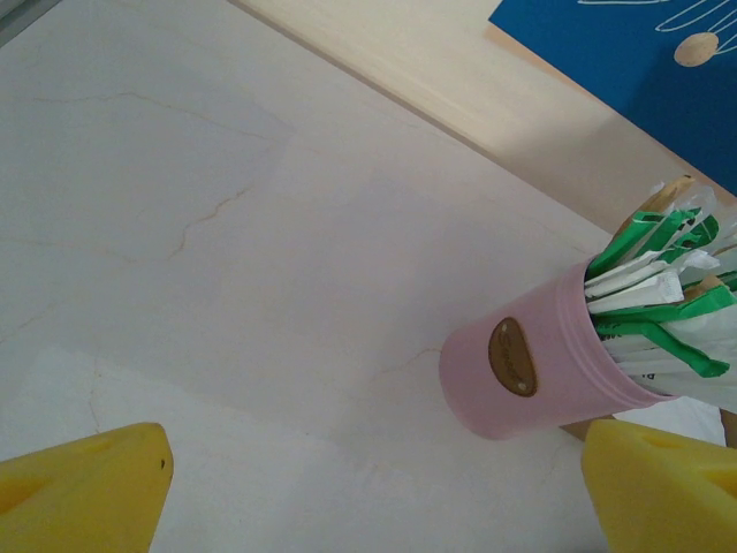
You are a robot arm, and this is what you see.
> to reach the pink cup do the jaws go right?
yes
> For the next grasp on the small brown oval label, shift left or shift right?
right
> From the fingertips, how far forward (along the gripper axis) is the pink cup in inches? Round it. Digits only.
7
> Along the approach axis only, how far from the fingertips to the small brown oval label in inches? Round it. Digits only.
8
